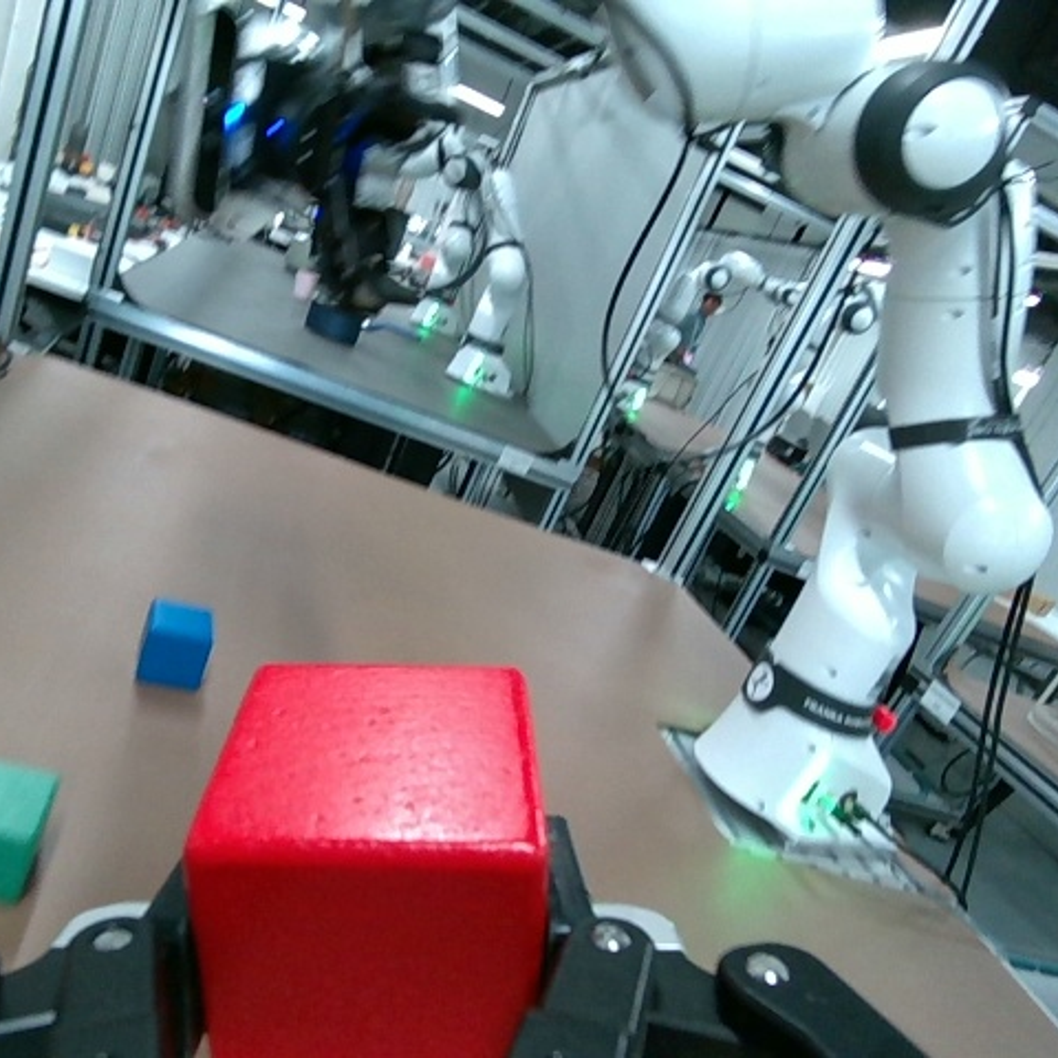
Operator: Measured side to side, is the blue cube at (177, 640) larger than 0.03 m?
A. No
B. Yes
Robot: B
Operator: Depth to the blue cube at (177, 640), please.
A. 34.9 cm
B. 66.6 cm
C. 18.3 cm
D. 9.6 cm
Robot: B
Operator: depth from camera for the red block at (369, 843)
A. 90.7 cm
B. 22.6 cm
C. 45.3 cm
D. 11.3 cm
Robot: D
